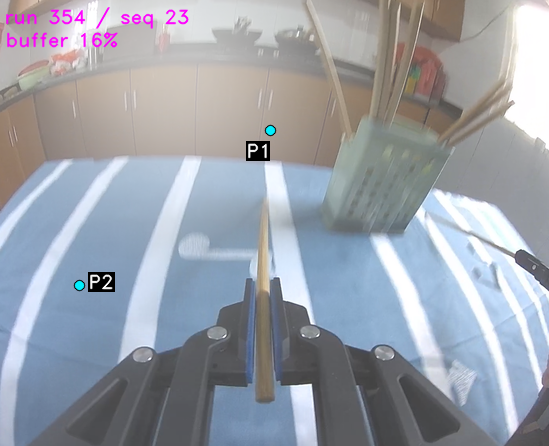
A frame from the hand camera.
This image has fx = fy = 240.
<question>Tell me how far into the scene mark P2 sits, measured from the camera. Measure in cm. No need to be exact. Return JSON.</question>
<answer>{"answer_cm": 17}</answer>
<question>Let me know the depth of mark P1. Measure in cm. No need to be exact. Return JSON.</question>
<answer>{"answer_cm": 135}</answer>
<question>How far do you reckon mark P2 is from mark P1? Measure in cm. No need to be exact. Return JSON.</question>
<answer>{"answer_cm": 134}</answer>
